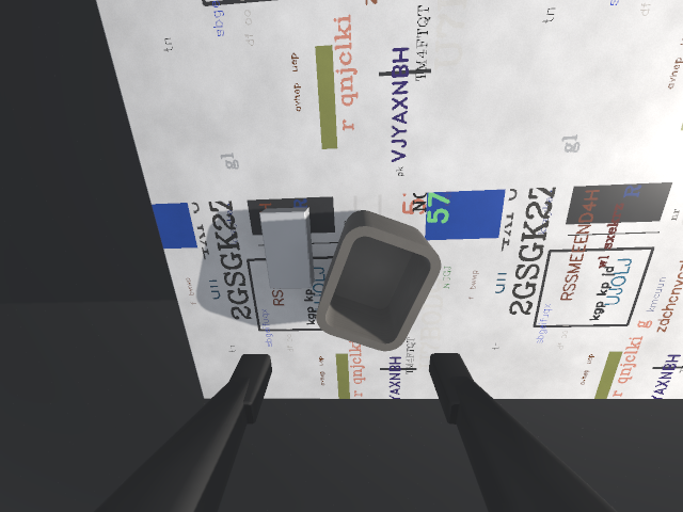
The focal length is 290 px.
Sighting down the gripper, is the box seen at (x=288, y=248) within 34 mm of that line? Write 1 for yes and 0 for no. 0
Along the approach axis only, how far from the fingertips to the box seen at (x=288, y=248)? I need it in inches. Approximately 5.6 in.
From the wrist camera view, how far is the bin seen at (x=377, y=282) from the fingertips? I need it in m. Close to 0.166 m.
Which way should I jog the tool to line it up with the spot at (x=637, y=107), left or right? Right, that's it.
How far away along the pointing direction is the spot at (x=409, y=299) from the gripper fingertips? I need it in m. Still 0.116 m.
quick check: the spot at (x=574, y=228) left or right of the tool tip Right, judging by the image.
